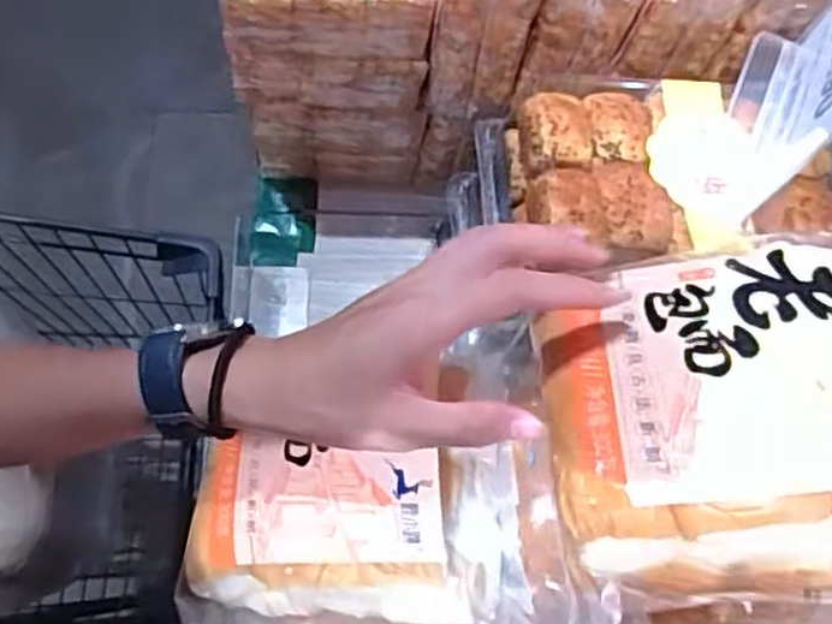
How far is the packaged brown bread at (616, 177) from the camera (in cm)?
49.4
